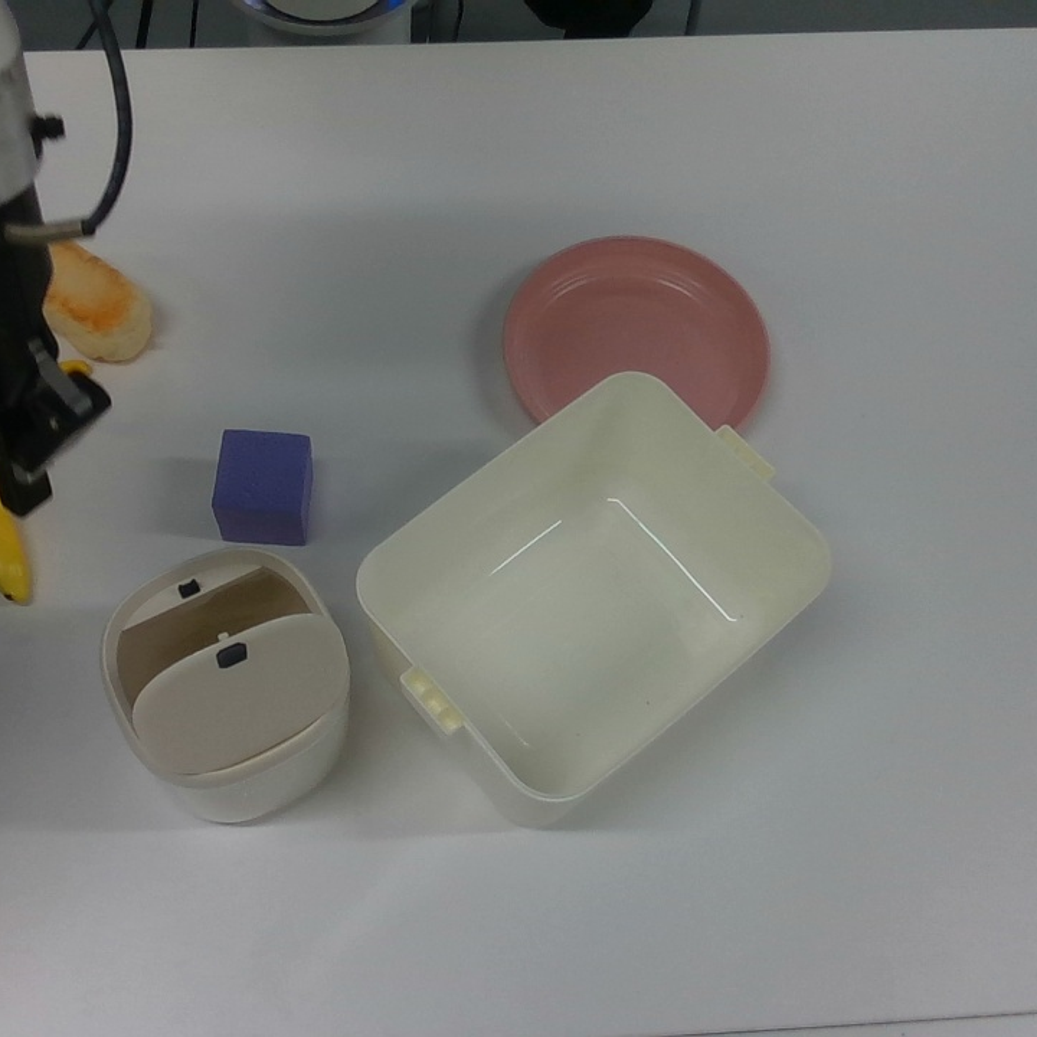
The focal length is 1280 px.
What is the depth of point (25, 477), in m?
0.606
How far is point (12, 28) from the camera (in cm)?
46.8
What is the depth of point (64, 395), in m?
0.545
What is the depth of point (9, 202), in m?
0.508
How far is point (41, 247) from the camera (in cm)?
52.5
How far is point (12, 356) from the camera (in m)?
0.534
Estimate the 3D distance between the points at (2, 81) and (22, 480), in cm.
20.6
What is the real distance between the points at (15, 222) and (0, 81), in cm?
6.0
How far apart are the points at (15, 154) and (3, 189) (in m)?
0.014
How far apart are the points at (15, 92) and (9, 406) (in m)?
0.147
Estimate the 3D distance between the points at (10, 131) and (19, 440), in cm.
15.9
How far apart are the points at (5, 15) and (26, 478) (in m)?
0.220
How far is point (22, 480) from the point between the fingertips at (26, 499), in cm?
2.8
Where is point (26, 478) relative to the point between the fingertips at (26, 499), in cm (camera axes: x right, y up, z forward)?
0.9, 0.9, -2.8
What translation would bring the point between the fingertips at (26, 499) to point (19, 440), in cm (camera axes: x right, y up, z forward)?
1.1, 2.6, -4.6
